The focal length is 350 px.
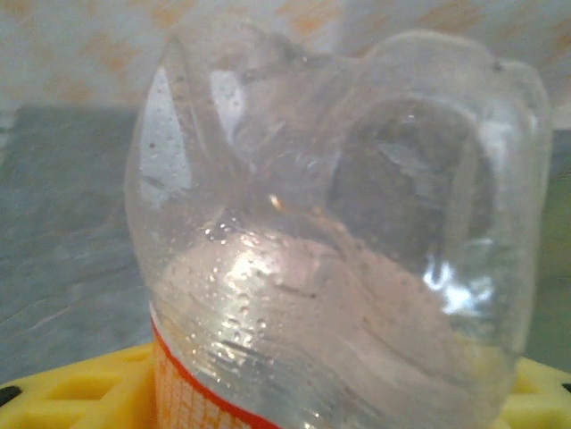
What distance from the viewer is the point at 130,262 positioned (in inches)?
15.68

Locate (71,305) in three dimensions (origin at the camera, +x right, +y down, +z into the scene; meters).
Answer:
(-0.226, 0.097, 0.375)

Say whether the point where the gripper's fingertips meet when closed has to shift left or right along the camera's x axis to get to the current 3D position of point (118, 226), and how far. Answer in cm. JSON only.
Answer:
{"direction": "left", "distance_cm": 19.4}

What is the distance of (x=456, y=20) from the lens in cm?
35.3

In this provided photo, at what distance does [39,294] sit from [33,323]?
0.031 meters

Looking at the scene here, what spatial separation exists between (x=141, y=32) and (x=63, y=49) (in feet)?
0.312

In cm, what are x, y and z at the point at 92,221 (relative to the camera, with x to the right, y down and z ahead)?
(-22.3, 0.7, 41.2)

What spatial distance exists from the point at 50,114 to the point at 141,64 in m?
0.161

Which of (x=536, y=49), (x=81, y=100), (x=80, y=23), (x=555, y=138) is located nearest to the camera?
(x=80, y=23)

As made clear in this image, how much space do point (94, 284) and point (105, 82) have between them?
9.60 inches

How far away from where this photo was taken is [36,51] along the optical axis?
0.384 meters

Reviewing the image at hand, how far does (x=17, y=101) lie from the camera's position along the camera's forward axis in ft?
1.504

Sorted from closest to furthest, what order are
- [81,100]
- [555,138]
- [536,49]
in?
[536,49], [81,100], [555,138]

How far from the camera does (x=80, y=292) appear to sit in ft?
1.250

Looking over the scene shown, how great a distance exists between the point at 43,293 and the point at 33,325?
0.033 metres

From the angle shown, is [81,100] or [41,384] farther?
[81,100]

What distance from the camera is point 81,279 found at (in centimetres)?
38.6

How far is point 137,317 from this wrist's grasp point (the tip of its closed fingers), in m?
0.331

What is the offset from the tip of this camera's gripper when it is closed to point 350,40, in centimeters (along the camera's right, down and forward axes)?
(7.3, -22.2, 28.2)

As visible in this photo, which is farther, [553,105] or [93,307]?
[553,105]

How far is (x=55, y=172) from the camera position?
16.99 inches

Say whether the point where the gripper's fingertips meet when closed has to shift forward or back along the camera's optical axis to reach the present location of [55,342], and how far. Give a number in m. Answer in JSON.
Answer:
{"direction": "forward", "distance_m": 0.267}

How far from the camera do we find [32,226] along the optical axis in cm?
40.4

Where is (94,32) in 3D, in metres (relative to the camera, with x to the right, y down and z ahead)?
(-0.196, -0.191, 0.363)

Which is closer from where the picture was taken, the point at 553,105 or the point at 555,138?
the point at 553,105

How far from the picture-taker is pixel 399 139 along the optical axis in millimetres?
206

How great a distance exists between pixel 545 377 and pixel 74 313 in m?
0.417
